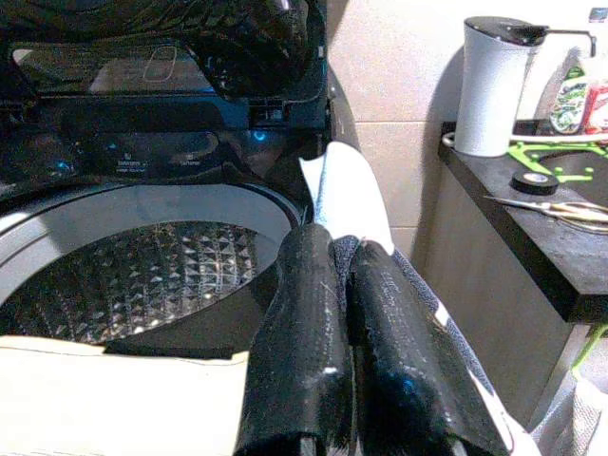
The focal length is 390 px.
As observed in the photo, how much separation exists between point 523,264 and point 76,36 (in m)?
0.614

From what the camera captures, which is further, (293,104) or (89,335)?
(89,335)

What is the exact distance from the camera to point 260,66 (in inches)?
17.61

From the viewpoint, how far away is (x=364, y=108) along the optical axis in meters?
0.804

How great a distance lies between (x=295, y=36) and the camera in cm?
42.4

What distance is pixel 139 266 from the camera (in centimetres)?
70.0

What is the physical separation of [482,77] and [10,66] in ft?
2.355

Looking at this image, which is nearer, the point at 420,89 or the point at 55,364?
the point at 55,364

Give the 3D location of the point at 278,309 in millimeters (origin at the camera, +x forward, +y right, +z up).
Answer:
(67, -5, -15)

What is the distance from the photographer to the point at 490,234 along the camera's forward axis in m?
0.614

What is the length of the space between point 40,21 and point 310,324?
19.79 inches

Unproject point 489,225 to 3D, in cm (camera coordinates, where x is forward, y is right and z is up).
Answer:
(61.9, 29.9, -0.2)

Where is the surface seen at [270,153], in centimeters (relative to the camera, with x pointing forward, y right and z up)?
(54.3, -4.8, 10.0)

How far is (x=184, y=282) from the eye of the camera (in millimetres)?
736

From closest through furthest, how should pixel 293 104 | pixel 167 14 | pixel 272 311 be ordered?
1. pixel 272 311
2. pixel 167 14
3. pixel 293 104

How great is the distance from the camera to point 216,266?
2.431 feet

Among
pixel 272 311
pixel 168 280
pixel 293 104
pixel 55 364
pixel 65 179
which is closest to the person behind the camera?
pixel 272 311

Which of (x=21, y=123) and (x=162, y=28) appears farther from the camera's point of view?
(x=21, y=123)

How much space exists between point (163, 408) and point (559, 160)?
2.738 feet

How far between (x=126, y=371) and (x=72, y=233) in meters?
0.469

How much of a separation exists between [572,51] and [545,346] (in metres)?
0.566

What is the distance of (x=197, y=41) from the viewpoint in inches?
16.70

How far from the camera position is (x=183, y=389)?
0.220 m
